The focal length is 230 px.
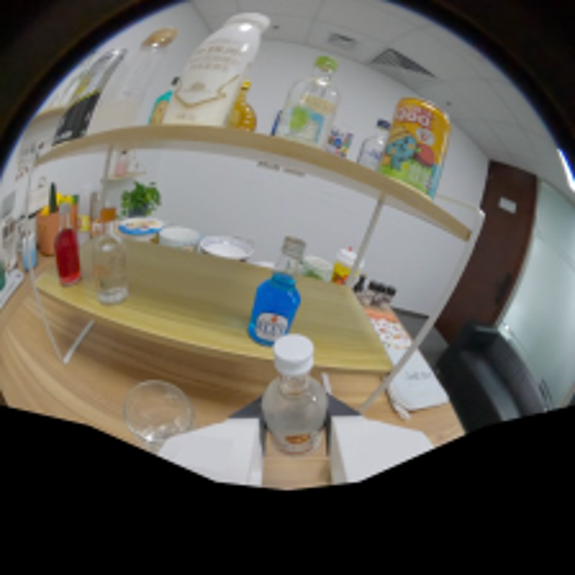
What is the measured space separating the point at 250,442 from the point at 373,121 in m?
2.278

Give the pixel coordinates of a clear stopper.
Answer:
(293,245)

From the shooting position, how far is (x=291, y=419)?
93 millimetres

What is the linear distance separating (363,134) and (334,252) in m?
1.200

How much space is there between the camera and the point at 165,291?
23.0cm

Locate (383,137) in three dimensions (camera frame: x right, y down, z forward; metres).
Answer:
(0.120, -0.190, 0.212)

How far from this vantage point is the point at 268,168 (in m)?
1.710

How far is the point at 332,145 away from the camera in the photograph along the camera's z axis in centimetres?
160.9

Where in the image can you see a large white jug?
[216,70]

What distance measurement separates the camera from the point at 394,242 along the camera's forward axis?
6.986 ft

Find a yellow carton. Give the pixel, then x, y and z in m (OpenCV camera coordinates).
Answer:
[414,145], at (0.098, -0.111, 0.124)

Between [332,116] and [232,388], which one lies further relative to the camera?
[232,388]

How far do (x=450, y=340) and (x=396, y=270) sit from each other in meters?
1.192

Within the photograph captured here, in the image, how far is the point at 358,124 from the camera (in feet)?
4.973

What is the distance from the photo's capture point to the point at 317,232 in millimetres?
2031

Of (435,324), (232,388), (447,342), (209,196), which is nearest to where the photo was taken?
(232,388)

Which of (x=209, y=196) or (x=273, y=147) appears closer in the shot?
(x=273, y=147)

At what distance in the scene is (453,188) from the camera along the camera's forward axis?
1813 millimetres

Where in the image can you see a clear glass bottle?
[106,263]

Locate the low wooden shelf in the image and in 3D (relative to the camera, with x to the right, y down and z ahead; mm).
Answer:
(206,301), at (-90, 14, 239)

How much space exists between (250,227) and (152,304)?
1.862 metres

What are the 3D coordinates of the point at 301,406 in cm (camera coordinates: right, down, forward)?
(0.6, 5.5, 9.4)

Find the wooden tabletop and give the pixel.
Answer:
(78, 378)
